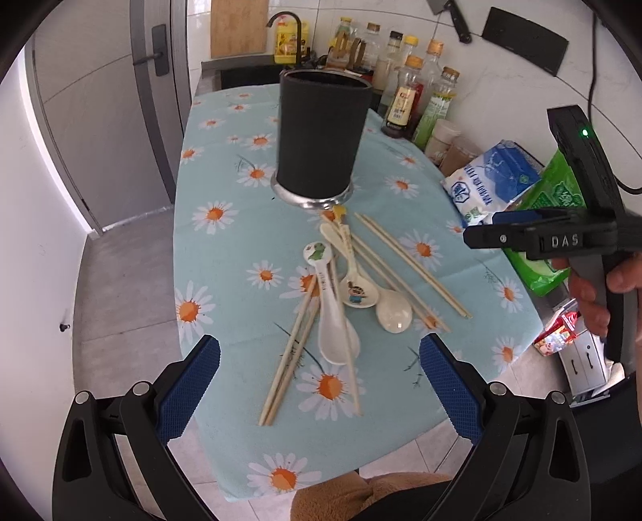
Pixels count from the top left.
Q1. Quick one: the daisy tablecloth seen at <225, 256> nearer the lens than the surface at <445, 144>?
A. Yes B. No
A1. A. Yes

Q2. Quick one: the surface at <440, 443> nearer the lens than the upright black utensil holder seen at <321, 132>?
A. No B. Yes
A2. A. No

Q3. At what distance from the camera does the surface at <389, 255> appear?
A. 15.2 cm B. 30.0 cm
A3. B. 30.0 cm

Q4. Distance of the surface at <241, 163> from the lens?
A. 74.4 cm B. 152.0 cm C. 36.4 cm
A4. C. 36.4 cm

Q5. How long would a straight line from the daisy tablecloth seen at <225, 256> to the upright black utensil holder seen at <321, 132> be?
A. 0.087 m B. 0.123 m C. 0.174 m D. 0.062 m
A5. C. 0.174 m

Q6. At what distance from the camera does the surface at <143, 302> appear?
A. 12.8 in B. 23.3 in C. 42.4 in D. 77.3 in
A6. C. 42.4 in

